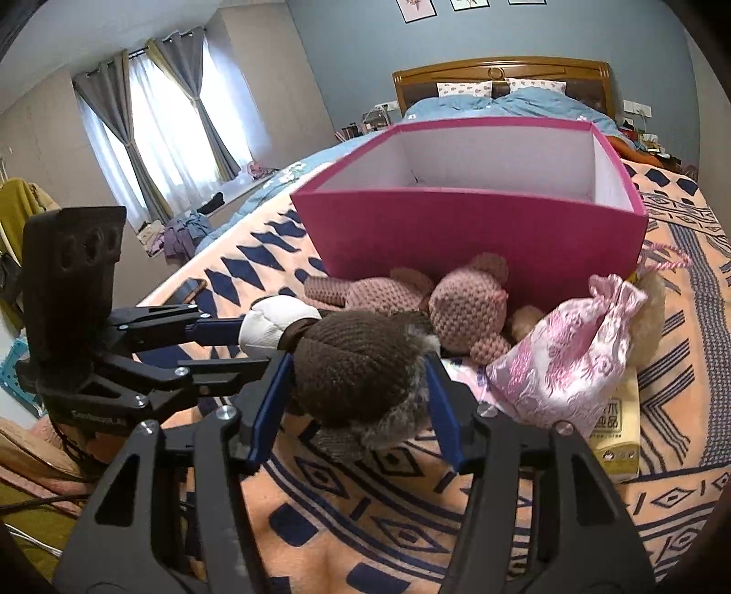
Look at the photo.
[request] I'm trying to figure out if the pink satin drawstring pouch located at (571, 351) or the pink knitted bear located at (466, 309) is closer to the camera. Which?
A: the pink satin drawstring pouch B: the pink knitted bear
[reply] A
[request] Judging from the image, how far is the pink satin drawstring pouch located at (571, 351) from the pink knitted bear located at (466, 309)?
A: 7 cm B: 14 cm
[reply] A
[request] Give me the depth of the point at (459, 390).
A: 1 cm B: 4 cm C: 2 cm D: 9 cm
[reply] D
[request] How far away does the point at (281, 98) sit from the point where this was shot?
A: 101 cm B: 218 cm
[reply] B
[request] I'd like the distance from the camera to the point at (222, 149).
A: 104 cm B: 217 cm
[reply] B
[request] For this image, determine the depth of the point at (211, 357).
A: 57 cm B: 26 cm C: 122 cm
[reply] B
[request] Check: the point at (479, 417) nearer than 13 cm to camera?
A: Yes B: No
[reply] A
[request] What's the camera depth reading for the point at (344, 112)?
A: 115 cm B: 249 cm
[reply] B
